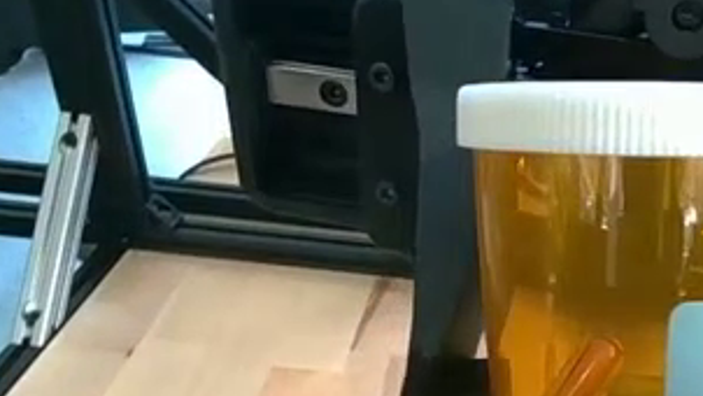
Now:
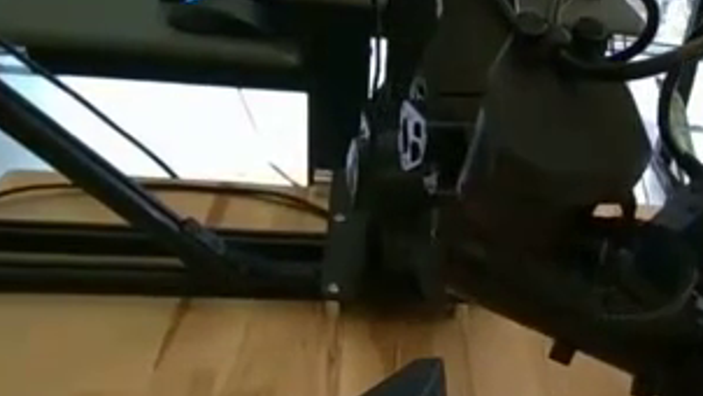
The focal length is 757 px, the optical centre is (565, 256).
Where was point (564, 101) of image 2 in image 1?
moved
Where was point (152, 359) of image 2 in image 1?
[349, 340]
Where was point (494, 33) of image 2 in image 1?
moved
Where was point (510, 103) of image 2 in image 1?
moved
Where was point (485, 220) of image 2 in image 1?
moved
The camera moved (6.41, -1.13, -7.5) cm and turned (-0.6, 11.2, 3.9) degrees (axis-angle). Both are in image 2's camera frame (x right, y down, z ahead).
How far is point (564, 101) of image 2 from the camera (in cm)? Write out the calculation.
In image 1: it moved, so can't triangulate
Depth by eye: about 30.8 cm
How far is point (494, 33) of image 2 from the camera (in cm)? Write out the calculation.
In image 1: it moved, so can't triangulate
Depth by eye: about 37.8 cm
